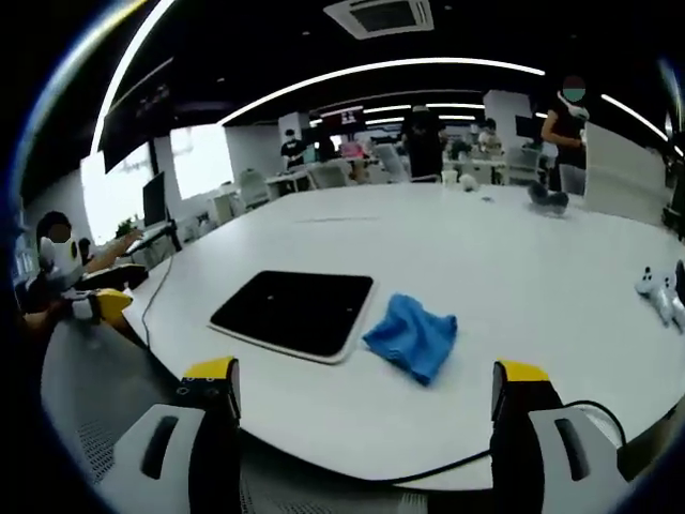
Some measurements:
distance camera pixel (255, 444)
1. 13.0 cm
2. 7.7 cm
1
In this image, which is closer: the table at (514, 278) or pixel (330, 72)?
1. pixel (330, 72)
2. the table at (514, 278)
2
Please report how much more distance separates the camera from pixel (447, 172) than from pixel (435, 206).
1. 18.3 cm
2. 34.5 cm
1
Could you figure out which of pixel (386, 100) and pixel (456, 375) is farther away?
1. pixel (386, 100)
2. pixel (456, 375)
1
